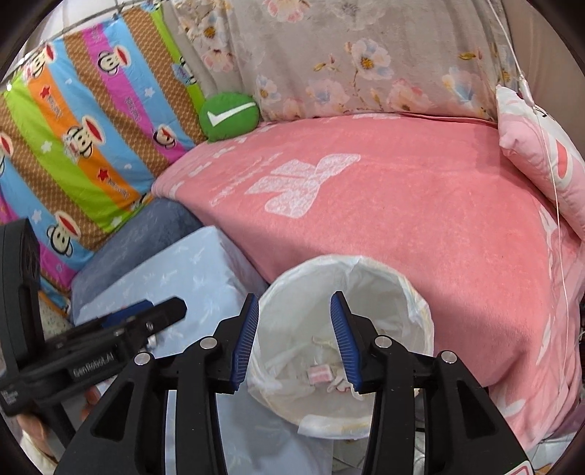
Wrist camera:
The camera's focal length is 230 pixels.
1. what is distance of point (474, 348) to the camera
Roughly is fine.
Approximately 9 in
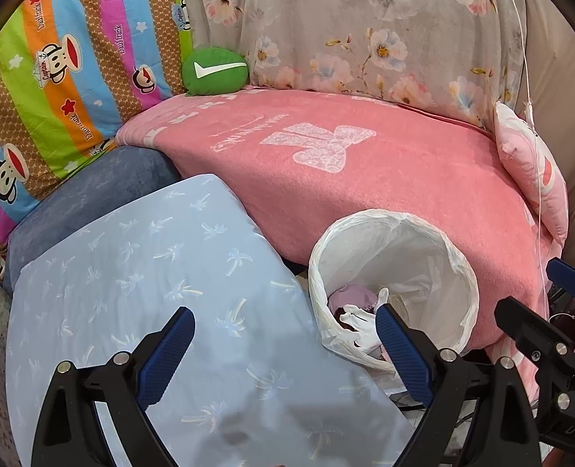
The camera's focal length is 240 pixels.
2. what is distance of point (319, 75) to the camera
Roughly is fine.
Approximately 35 in
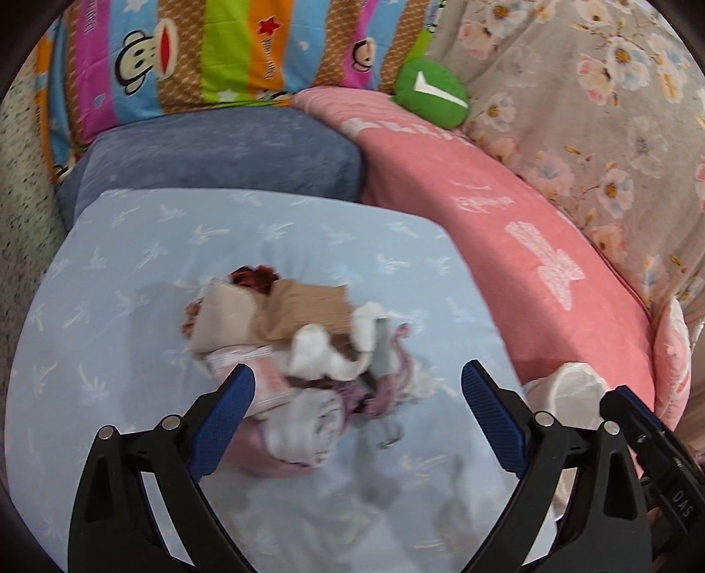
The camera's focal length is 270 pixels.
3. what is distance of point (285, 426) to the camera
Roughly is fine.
Approximately 6 in
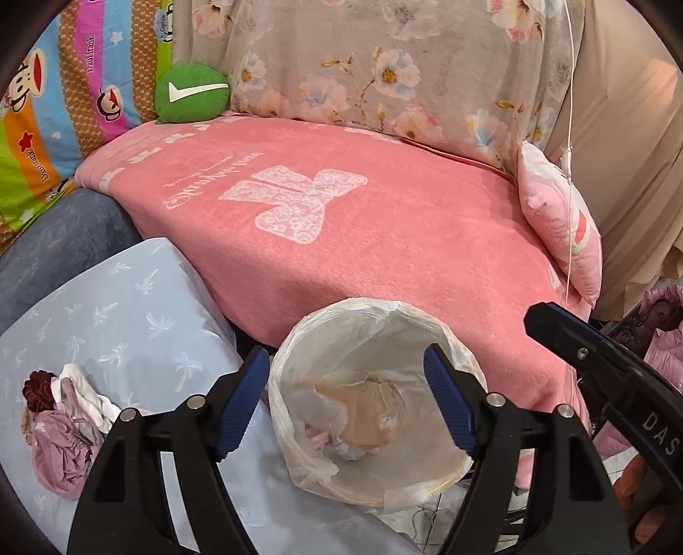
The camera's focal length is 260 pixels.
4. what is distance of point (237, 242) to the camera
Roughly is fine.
Approximately 15 in
